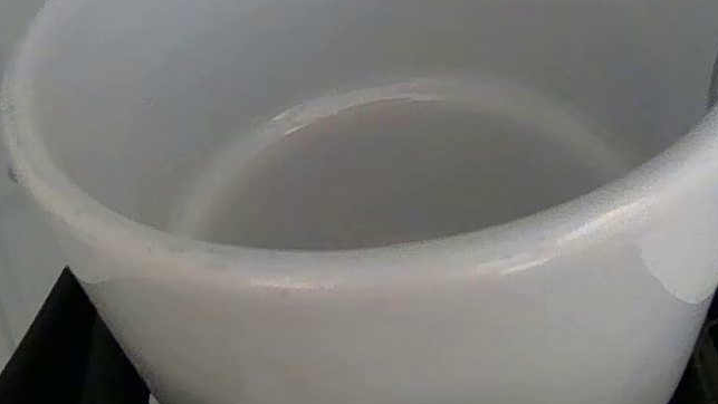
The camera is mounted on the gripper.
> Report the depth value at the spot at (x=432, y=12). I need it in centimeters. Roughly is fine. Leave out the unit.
12
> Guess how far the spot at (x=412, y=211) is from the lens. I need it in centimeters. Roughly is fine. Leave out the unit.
13
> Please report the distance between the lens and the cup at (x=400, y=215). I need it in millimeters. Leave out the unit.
125
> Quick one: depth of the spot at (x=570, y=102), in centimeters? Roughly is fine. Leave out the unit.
11
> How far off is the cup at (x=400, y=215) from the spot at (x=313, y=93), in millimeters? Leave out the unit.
26
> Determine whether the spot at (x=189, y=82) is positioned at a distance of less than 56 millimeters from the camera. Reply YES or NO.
NO
